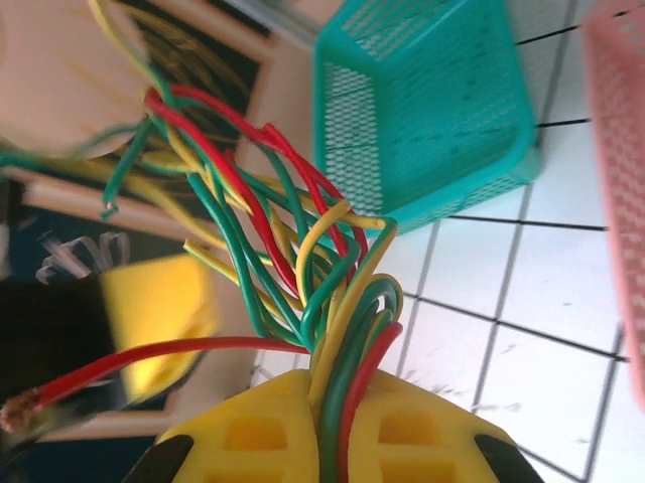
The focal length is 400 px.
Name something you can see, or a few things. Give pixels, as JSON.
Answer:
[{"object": "cables", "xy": [292, 242]}]

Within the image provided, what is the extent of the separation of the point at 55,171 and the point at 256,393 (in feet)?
2.089

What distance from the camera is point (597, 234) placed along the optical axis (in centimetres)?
33.3

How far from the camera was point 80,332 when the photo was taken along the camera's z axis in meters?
0.175

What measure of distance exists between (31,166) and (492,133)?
0.610 metres

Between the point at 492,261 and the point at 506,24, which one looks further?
the point at 492,261

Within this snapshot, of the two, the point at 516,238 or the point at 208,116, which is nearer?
the point at 516,238

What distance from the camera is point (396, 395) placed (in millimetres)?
76

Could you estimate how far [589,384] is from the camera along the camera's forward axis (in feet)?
1.031

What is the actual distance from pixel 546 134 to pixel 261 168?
492 millimetres

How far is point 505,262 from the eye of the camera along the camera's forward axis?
1.283 ft

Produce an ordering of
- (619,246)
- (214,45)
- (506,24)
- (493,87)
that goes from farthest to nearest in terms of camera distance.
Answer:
1. (214,45)
2. (493,87)
3. (506,24)
4. (619,246)

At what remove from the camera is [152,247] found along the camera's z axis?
26.11 inches

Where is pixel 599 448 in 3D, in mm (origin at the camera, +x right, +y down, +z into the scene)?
(211, 154, 300)

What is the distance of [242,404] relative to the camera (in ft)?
0.243

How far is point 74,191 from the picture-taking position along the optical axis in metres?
0.590

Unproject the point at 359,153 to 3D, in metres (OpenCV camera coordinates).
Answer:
(0.050, -0.126, 0.542)

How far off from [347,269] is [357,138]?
0.487 meters
